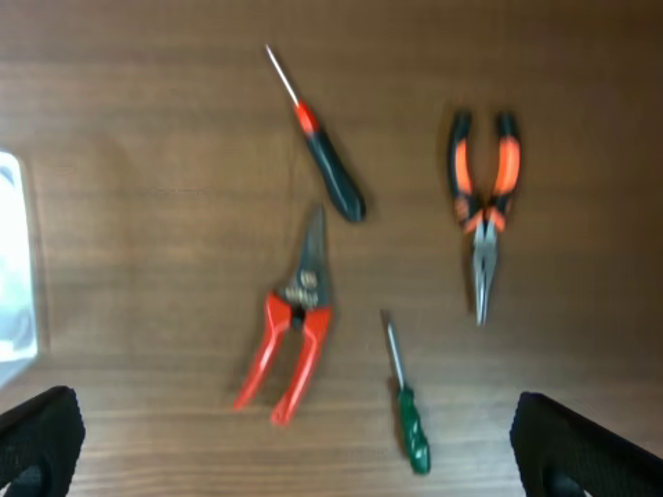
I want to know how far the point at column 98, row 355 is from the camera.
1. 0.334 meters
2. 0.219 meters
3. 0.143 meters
1

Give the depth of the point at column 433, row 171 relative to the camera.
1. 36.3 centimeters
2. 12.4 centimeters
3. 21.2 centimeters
1

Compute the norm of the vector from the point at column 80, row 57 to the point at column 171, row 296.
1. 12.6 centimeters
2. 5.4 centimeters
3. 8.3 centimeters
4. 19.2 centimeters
4

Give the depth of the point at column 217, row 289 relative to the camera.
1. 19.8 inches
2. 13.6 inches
2

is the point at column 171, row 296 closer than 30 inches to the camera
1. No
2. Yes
2

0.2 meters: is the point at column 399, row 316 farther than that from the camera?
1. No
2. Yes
2

